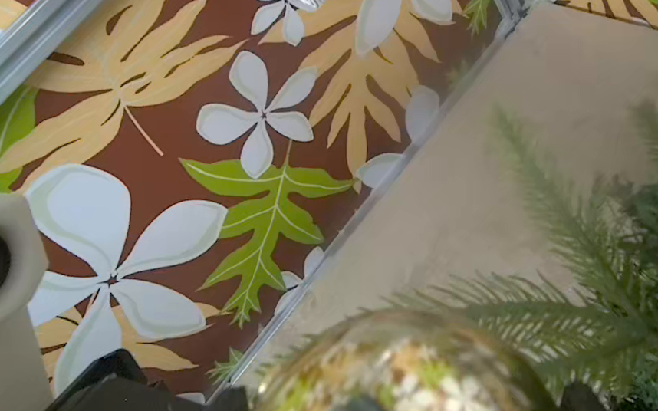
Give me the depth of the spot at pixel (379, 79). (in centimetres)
67.9 centimetres
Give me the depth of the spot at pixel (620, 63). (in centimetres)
55.6 centimetres
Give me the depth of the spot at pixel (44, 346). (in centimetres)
61.0 centimetres
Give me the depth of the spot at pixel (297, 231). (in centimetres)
72.1 centimetres
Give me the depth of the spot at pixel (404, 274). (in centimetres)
61.3 centimetres
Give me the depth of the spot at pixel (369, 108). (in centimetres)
69.3 centimetres
